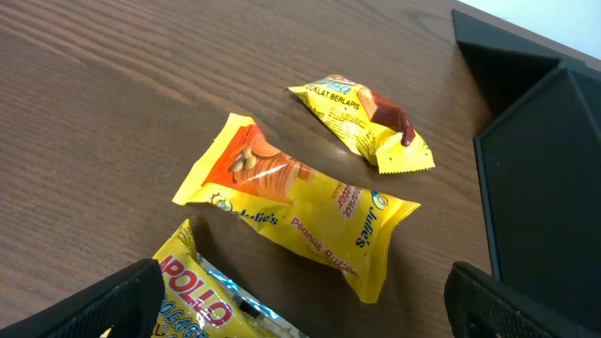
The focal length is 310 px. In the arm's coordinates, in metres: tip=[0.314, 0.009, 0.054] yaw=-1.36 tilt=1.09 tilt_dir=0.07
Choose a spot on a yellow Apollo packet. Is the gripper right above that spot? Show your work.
Yellow Apollo packet: pixel (211, 300)
Where the gripper would land: (265, 312)
Gap right in the picture ≈ -0.025 m
Gap up in the picture ≈ -0.003 m
Picture right, in the arm's axes = (cos(yaw), sin(yaw)) = (cos(-1.36), sin(-1.36)) = (0.209, -0.978)
Picture up, in the arm's axes = (-sin(yaw), cos(yaw)) = (0.978, 0.209)
Move = gap right × picture right + gap up × picture up = -0.025 × (0.209, -0.978) + (-0.003) × (0.978, 0.209) = (-0.008, 0.024) m
Target = tip + move = (0.314, 0.009) + (-0.008, 0.024) = (0.306, 0.033) m
Length of the move = √((-0.008)² + 0.024²) = 0.025 m
Lined up (within 0.02 m)? 0.025 ≥ 0.02, so no
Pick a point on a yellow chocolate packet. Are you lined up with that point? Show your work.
Yellow chocolate packet: pixel (361, 111)
Where the gripper would land: (265, 312)
Gap right in the picture ≈ 0.049 m
Gap up in the picture ≈ 0.121 m
Picture right, in the arm's axes = (cos(yaw), sin(yaw)) = (cos(-1.36), sin(-1.36)) = (0.209, -0.978)
Picture up, in the arm's axes = (-sin(yaw), cos(yaw)) = (0.978, 0.209)
Move = gap right × picture right + gap up × picture up = 0.049 × (0.209, -0.978) + 0.121 × (0.978, 0.209) = (0.129, -0.023) m
Target = tip + move = (0.314, 0.009) + (0.129, -0.023) = (0.443, -0.014) m
Length of the move = √(0.129² + (-0.023)²) = 0.131 m
Lined up (within 0.02 m)? 0.131 ≥ 0.02, so no
